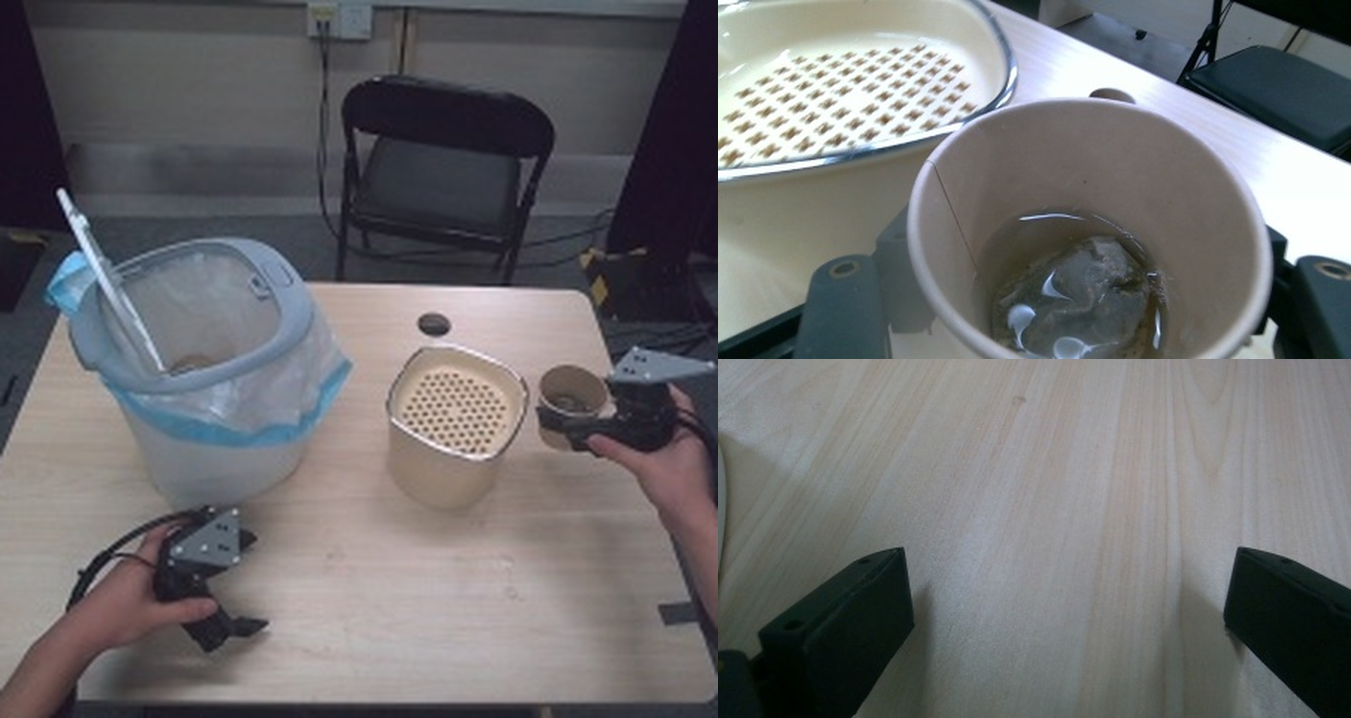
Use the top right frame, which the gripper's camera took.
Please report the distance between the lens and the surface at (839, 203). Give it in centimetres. It's 10.4 centimetres away.
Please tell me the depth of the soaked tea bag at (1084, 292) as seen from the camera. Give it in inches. I'd say 3.6 inches.
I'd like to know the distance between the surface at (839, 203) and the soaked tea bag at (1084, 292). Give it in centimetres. approx 8.2 centimetres
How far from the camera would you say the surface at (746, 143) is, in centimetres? Roughly 13.2 centimetres.
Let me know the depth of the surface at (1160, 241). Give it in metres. 0.096 metres from the camera.
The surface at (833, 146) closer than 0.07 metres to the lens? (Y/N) N
